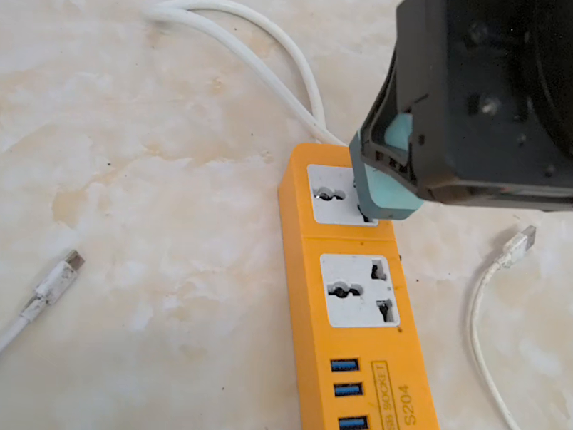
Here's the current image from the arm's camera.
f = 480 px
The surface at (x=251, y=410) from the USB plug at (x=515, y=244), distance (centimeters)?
Around 18.3 cm, point to point.
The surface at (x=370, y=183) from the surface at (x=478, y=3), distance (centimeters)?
Around 10.6 cm, point to point.
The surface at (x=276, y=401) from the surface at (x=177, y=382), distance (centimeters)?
Around 4.3 cm, point to point.
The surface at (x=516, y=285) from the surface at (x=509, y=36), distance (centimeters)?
Around 19.9 cm, point to point.
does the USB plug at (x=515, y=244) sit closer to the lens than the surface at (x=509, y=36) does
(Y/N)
N
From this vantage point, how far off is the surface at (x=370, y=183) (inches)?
The depth is 8.3 in.
